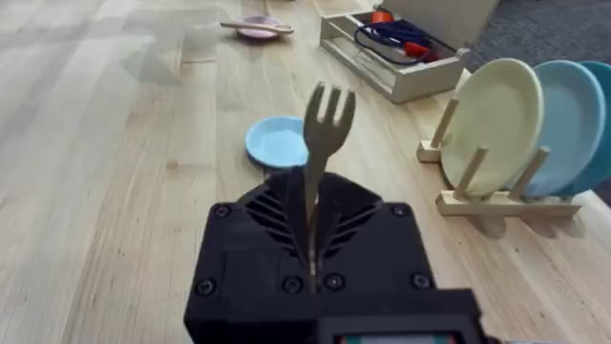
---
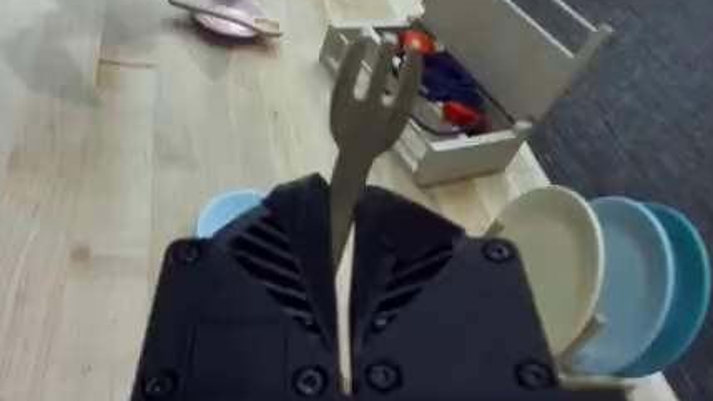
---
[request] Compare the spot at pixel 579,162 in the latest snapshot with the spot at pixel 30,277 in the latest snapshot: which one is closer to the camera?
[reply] the spot at pixel 30,277 in the latest snapshot
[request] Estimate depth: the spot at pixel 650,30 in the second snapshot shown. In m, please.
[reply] about 3.392 m
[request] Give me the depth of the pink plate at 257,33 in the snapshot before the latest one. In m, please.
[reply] about 0.524 m
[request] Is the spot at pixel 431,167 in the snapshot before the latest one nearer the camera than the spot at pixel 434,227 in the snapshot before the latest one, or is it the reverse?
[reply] the spot at pixel 434,227 in the snapshot before the latest one
